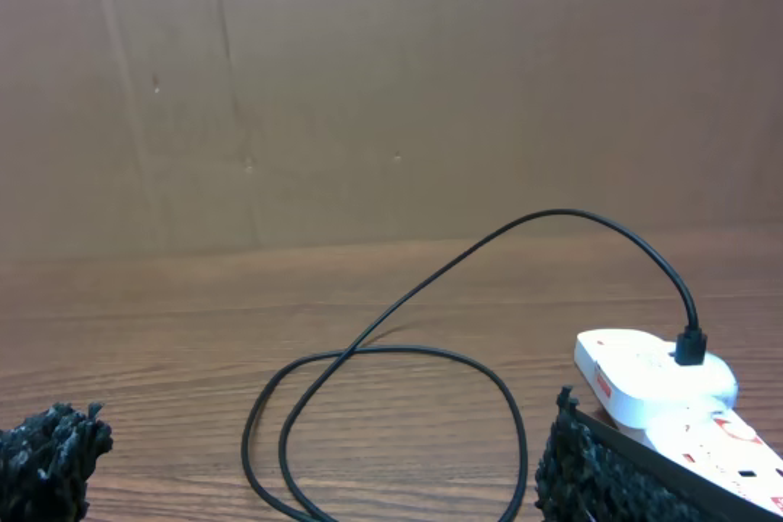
Query: Gripper needs to go left or right to reach the socket at (654,369)?
Result: Right.
Query: Along the approach direction, how far is the socket at (654,369) past the fingertips?
Result: 0.160 metres.
